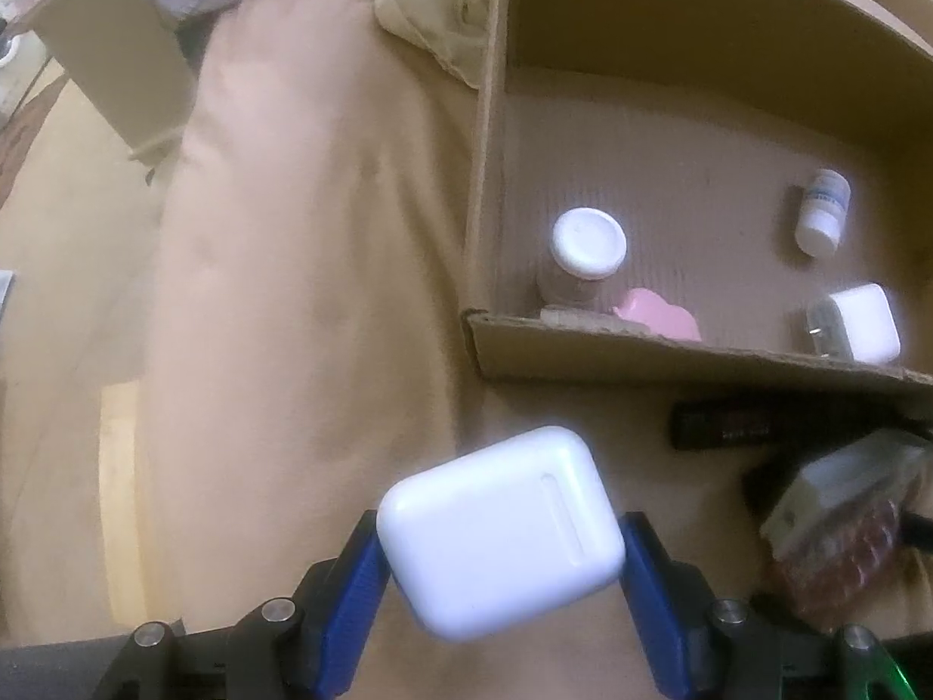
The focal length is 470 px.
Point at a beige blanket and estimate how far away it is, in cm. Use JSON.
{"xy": [310, 372], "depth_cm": 18.6}
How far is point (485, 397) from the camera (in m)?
0.184
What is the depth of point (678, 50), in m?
0.181
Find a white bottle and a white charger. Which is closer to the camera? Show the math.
White bottle: at (586, 249), depth ≈ 15.1 cm
White charger: at (507, 532), depth ≈ 9.7 cm
Comparison: 9.7 < 15.1
Closer to the camera: white charger
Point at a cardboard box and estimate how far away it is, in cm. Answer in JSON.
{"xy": [675, 72], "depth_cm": 19.8}
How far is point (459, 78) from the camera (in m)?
0.217
